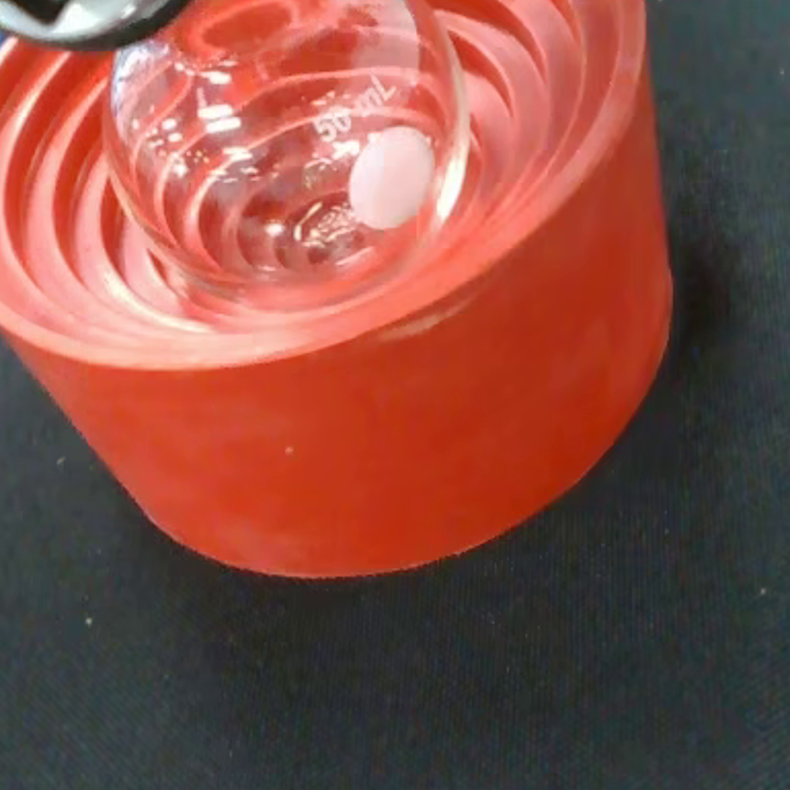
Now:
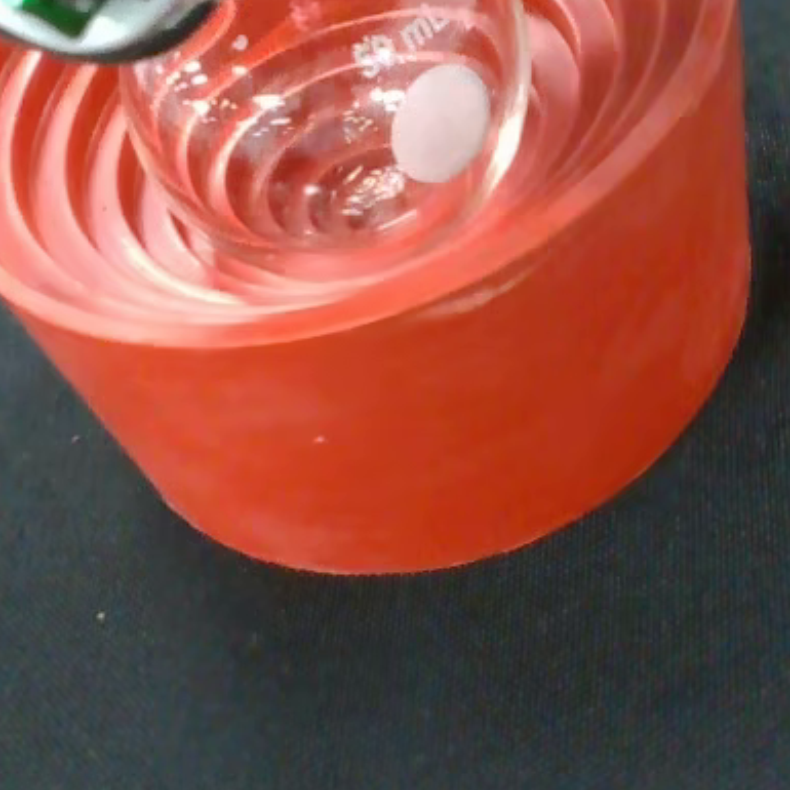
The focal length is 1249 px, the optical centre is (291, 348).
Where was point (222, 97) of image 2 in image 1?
[195, 149]
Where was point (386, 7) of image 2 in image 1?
[340, 68]
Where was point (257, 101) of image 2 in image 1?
[226, 152]
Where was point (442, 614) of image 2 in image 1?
[401, 610]
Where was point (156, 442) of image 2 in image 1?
[142, 457]
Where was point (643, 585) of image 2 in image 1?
[579, 579]
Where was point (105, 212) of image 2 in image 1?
[90, 252]
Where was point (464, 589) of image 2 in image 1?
[421, 587]
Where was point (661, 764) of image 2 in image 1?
[597, 735]
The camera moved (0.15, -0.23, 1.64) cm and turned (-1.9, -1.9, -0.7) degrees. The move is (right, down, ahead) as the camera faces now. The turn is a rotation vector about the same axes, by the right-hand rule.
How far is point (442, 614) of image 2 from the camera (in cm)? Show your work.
Match in image 1: (401, 610)
Lens distortion: small
With the camera's turn undone = (401, 610) rotated by (1.9, 1.9, 0.7) degrees = (439, 569)
Parallax in y = 569 - 614 = -45 px
Pixels from centre = 569 - 348 = 221 px
Depth = (focal length * move down - pixels from centre * move ahead) / parallax = (1249 * (-0.23) - 221 * 1.64) / (-45) = (-287.27 - 362.44) / (-45) = -649.71 / (-45) = 14.4 cm
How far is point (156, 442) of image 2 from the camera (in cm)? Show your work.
Match in image 1: (142, 457)
Lens distortion: small
With the camera's turn undone = (142, 457) rotated by (1.9, 1.9, 0.7) degrees = (183, 414)
Parallax in y = 414 - 442 = -28 px
Pixels from centre = 414 - 348 = 66 px
Depth = (focal length * move down - pixels from centre * move ahead) / parallax = (1249 * (-0.23) - 66 * 1.64) / (-28) = (-287.27 - 108.24) / (-28) = -395.51 / (-28) = 14.1 cm
